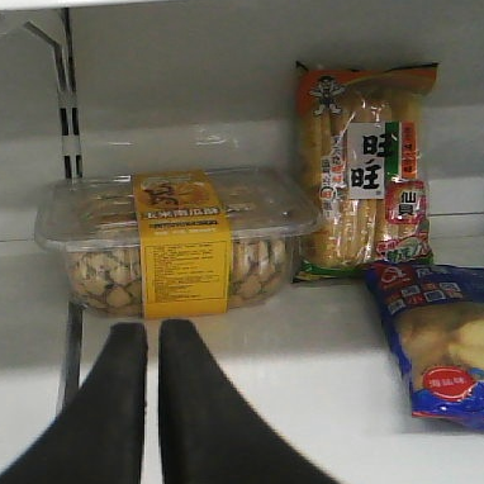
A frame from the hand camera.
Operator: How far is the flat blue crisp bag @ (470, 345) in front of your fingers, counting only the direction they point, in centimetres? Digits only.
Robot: 26.5
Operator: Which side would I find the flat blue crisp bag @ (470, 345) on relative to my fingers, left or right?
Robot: right
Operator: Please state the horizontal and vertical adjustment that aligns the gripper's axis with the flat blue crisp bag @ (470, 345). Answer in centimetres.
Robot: right by 22.1 / down by 16.8
